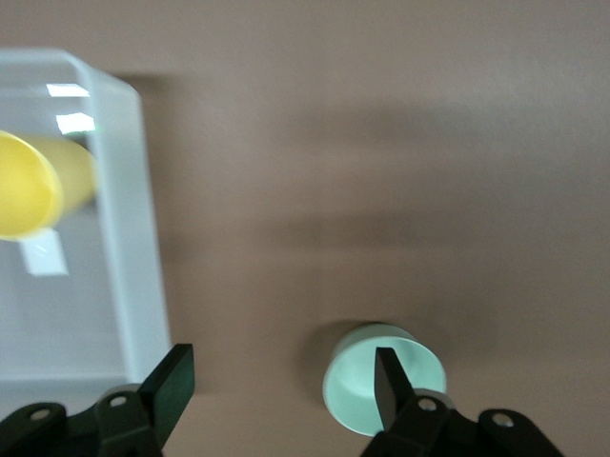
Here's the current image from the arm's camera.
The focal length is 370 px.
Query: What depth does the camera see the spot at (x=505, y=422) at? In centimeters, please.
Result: 9.8 centimeters.
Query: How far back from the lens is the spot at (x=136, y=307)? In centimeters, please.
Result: 29.8 centimeters.
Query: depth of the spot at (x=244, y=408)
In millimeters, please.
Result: 417 millimeters.
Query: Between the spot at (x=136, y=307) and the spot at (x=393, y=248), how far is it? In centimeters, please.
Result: 23.8 centimeters.
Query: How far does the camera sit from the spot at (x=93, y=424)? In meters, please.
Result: 0.105 meters.
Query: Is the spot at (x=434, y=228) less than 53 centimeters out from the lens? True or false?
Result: True.
